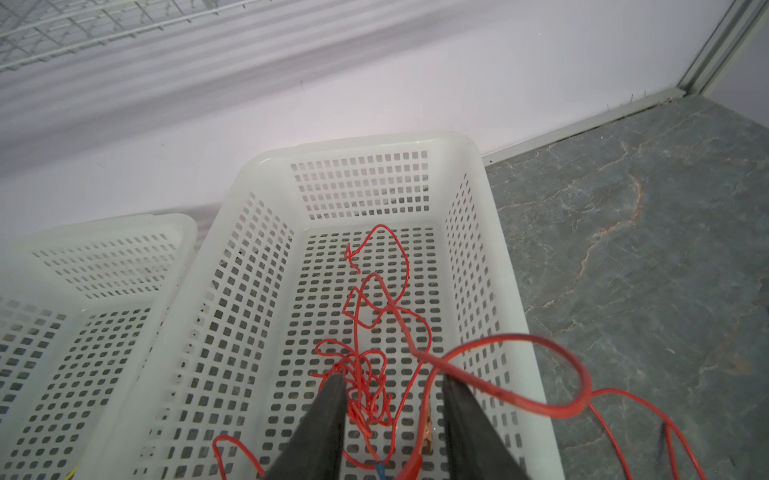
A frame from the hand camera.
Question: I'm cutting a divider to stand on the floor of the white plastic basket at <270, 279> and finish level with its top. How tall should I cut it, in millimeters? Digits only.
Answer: 99

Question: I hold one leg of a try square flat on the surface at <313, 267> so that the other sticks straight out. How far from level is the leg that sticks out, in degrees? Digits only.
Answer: 86

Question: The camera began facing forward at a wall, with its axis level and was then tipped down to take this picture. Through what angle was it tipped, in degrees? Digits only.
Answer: 54

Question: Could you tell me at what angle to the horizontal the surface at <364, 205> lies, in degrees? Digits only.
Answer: 77

